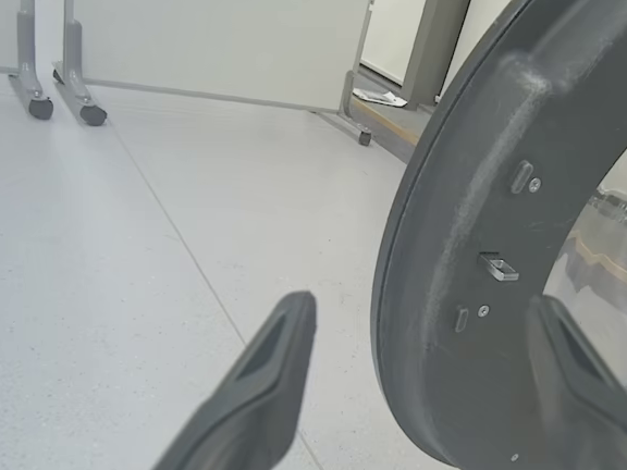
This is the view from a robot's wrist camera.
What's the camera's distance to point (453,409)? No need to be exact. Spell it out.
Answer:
Two hundred ninety-two millimetres
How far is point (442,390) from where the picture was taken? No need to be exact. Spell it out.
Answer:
Two hundred eighty-one millimetres
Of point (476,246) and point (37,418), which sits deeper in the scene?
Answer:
Point (37,418)
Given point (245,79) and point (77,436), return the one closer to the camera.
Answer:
Point (77,436)
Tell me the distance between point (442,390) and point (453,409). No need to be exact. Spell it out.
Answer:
Twenty-one millimetres
